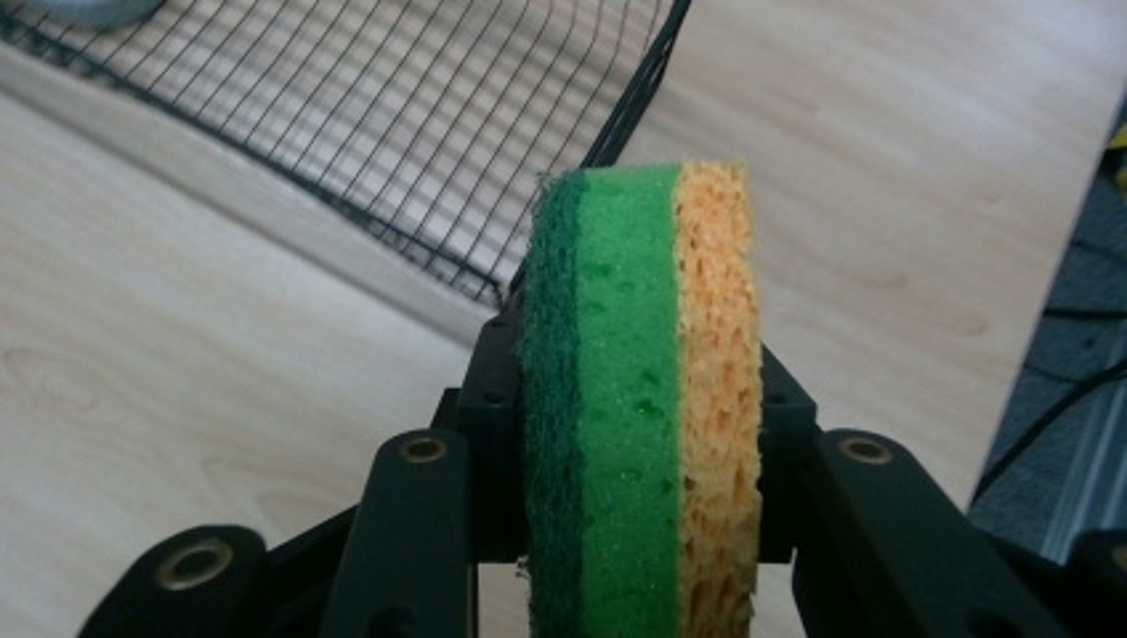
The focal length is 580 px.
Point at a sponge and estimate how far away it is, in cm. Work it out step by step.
Position in the image: (644, 392)
Edge pixels: (527, 400), (758, 400)
Size in pixels = 758 − 527 = 231 px
Actual size ≈ 2.7 cm
Distance = focal length × actual size ÷ size in pixels = 580 × 2.7 ÷ 231 = 6.8 cm
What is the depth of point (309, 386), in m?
0.244
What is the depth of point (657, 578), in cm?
6.2
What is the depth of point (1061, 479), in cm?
87.9
